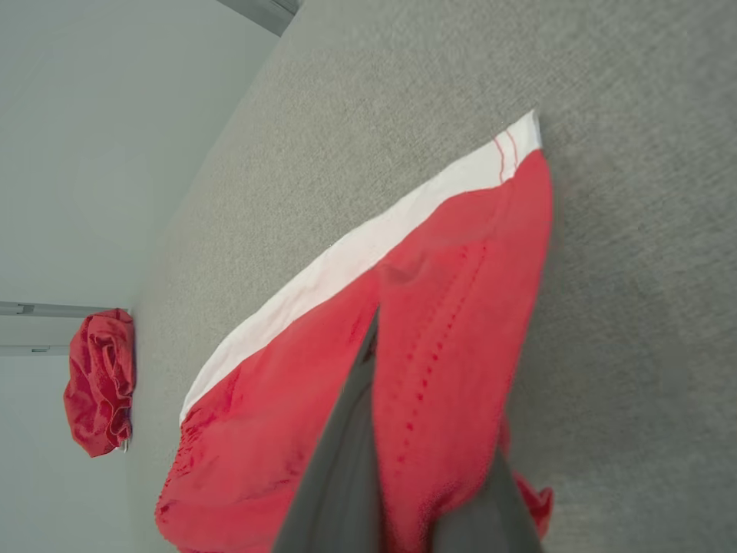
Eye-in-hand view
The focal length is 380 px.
camera-to-spot at pixel (523, 187) distance: 0.127 metres.
the spot at pixel (656, 463) depth from viewpoint: 0.105 metres.
lens-to-spot at pixel (550, 29) distance: 0.135 metres.
